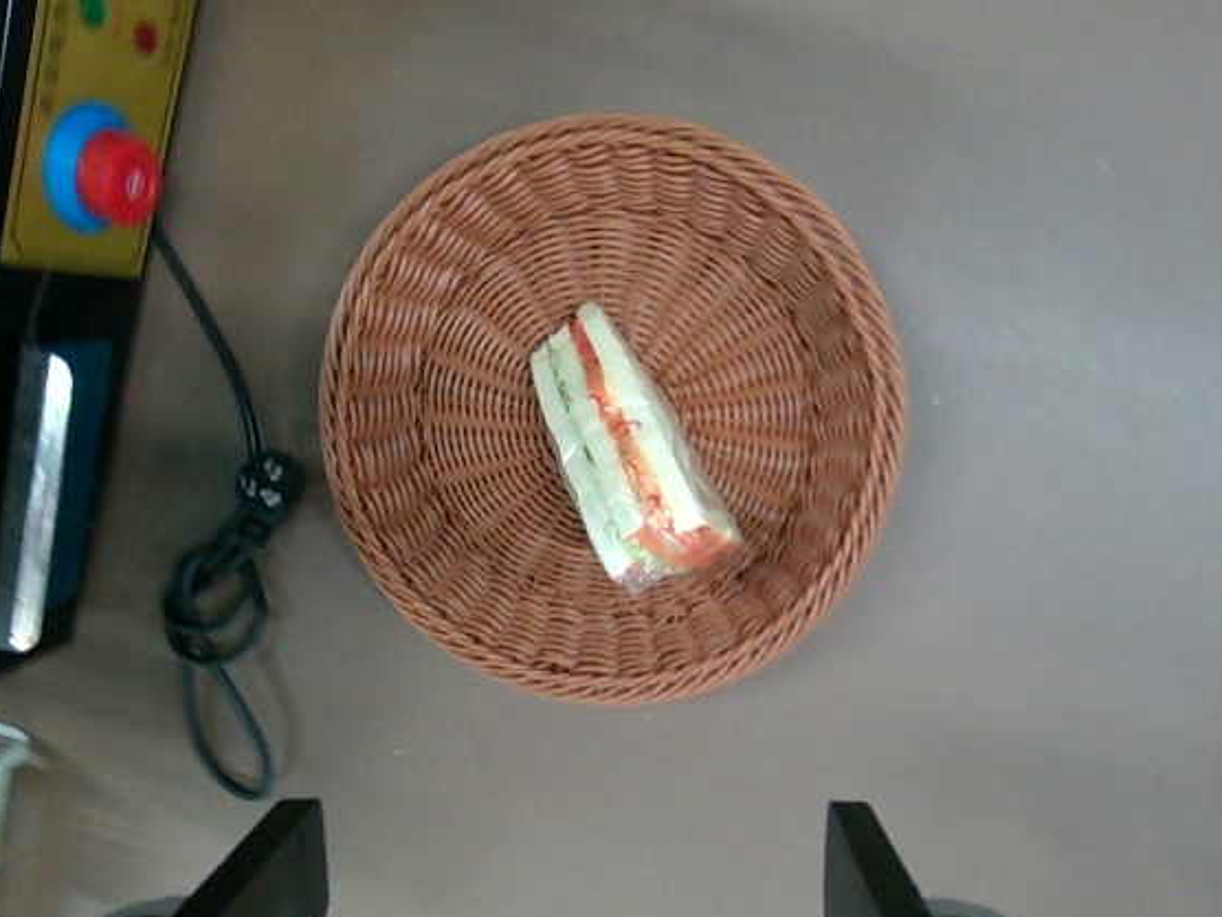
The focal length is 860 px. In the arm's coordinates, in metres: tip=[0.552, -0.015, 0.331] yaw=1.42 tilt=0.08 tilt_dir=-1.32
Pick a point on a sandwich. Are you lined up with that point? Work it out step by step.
Sandwich: pixel (631, 467)
Going straight down, the gripper lands at: (651, 567)
Gap right in the picture ≈ -0.010 m
Gap up in the picture ≈ 0.040 m
Picture right, in the arm's axes = (cos(yaw), sin(yaw)) = (cos(1.42), sin(1.42)) = (0.150, 0.989)
Picture up, in the arm's axes = (-sin(yaw), cos(yaw)) = (-0.989, 0.150)
Move = gap right × picture right + gap up × picture up = -0.010 × (0.150, 0.989) + 0.040 × (-0.989, 0.150) = (-0.041, -0.004) m
Goal = tip + move = (0.552, -0.015) + (-0.041, -0.004) = (0.511, -0.019) m
Length of the move = √((-0.041)² + (-0.004)²) = 0.041 m
Lined up (within 0.02 m)? 0.041 ≥ 0.02, so no
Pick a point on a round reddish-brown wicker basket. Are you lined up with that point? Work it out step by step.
Round reddish-brown wicker basket: pixel (429, 506)
Going straight down, the gripper lands at: (651, 567)
Gap right in the picture ≈ -0.132 m
Gap up in the picture ≈ 0.007 m
Picture right, in the arm's axes = (cos(yaw), sin(yaw)) = (cos(1.42), sin(1.42)) = (0.150, 0.989)
Picture up, in the arm's axes = (-sin(yaw), cos(yaw)) = (-0.989, 0.150)
Move = gap right × picture right + gap up × picture up = -0.132 × (0.150, 0.989) + 0.007 × (-0.989, 0.150) = (-0.027, -0.129) m
Goal = tip + move = (0.552, -0.015) + (-0.027, -0.129) = (0.525, -0.144) m
Length of the move = √((-0.027)² + (-0.129)²) = 0.132 m
Lined up (within 0.02 m)? 0.132 ≥ 0.02, so no
